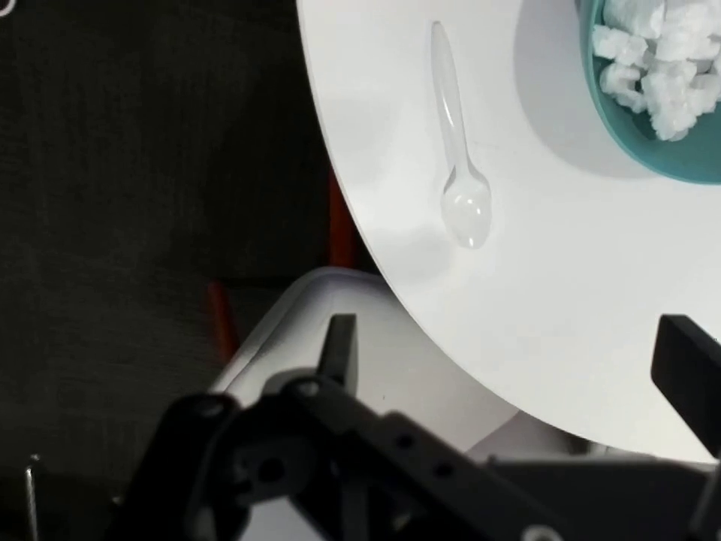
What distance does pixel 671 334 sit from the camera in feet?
0.473

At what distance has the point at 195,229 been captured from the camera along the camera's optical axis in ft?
3.937

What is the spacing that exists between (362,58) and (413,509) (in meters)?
0.276

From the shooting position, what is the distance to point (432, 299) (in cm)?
42.0

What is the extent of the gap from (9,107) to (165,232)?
347mm

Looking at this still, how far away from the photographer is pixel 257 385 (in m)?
0.702

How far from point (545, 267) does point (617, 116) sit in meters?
0.138

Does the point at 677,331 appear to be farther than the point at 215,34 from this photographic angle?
No

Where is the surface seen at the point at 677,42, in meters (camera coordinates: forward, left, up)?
(0.273, -0.163, 0.118)

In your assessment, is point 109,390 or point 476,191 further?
point 109,390

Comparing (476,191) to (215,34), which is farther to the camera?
(215,34)

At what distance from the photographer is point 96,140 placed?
42.87 inches

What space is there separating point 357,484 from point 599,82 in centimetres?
27.6

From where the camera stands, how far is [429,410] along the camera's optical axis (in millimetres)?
931

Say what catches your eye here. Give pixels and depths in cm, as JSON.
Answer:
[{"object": "glossy white spoon", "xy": [455, 142], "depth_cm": 34.1}]

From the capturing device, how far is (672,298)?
0.419 metres

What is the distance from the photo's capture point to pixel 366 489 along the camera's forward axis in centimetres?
9.4

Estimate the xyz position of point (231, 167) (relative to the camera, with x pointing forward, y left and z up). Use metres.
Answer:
(1.106, 0.251, 0.202)
